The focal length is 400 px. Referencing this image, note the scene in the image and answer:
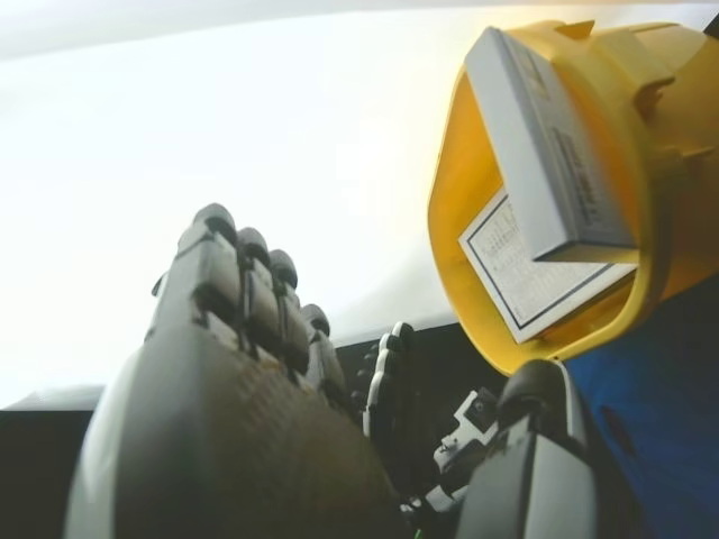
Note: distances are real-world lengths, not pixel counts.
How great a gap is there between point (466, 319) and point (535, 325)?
9.2 cm

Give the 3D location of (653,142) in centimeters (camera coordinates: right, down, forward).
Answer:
(10.7, -6.2, 14.0)

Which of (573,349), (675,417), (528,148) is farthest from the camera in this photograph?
(675,417)

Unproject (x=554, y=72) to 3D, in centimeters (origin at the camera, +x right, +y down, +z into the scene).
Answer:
(7.3, -9.2, 14.7)

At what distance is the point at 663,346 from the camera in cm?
30.2

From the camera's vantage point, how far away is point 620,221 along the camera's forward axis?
0.477 ft

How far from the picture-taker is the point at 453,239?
0.37 metres

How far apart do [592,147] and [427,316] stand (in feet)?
1.28

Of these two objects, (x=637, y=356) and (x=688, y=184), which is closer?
(x=688, y=184)

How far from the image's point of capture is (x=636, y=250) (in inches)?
5.92

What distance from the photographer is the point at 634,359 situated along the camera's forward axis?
13.22 inches

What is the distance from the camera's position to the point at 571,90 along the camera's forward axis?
0.15 metres

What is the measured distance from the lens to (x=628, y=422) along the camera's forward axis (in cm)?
35.9

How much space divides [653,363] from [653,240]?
22.8cm

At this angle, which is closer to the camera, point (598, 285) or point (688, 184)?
point (688, 184)

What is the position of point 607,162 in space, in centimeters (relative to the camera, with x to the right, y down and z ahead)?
(9.3, -5.6, 14.7)

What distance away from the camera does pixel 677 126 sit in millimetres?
146

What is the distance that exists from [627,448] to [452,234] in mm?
272

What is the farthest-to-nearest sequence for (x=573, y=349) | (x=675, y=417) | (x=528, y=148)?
1. (x=675, y=417)
2. (x=573, y=349)
3. (x=528, y=148)

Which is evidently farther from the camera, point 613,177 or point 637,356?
point 637,356

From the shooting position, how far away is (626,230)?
14.6 centimetres

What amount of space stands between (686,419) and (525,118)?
308 mm

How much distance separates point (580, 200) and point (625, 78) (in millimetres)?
58
